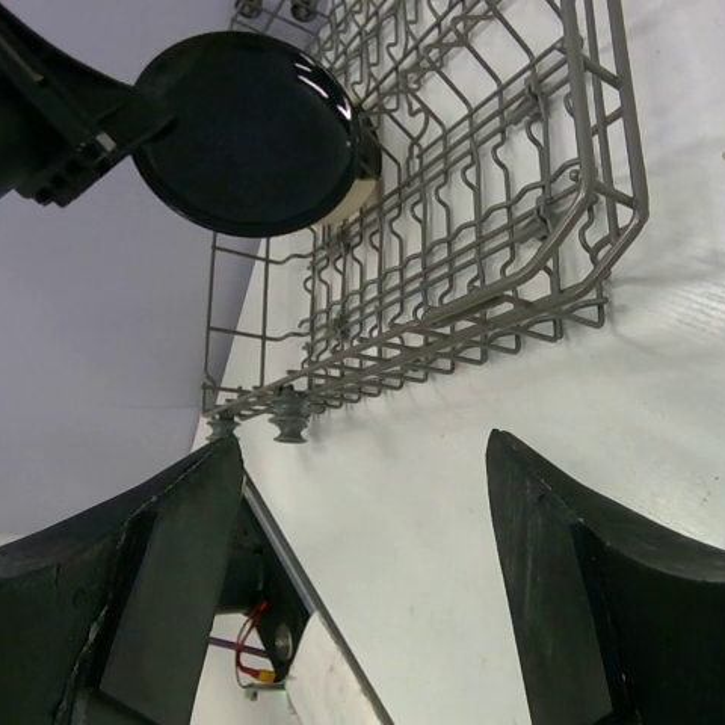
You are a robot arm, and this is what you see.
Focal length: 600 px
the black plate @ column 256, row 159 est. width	12 cm
